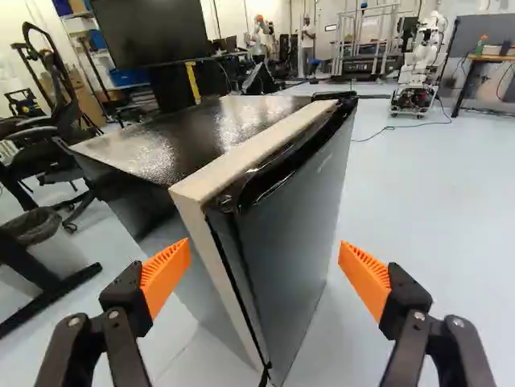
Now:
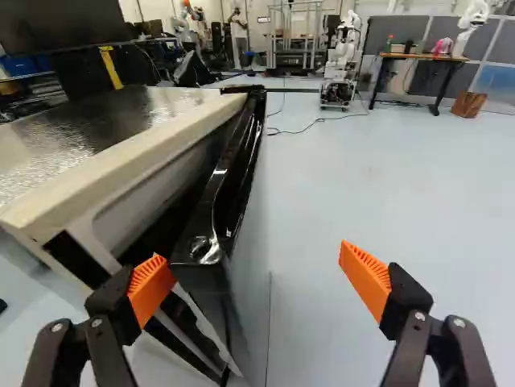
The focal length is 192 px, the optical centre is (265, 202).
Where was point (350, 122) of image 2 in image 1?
[426, 130]
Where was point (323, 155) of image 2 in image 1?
[392, 166]
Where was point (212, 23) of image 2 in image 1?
[281, 36]
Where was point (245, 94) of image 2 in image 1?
[336, 101]
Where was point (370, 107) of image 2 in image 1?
[453, 115]
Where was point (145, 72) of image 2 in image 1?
[219, 84]
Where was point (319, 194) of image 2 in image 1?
[385, 208]
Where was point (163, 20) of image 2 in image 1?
[238, 36]
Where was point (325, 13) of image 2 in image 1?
[401, 15]
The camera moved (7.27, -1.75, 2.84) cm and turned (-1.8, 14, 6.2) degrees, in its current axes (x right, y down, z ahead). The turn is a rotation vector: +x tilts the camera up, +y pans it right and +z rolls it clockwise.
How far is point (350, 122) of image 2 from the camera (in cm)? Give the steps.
In image 1: (426, 130)
Lens distortion: small
With the camera's turn undone = (426, 130) rotated by (1.8, -14, -6.2) degrees = (353, 122)
Shift in x = 353 − 350 = 3 px, too small to triangulate
Depth by eye ≈ 259.0 cm
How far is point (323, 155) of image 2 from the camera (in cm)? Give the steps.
In image 1: (392, 166)
Lens distortion: small
With the camera's turn undone = (392, 166) rotated by (1.8, -14, -6.2) degrees = (329, 154)
Shift in x = 329 − 323 = 6 px, too small to triangulate
Depth by eye ≈ 188.4 cm
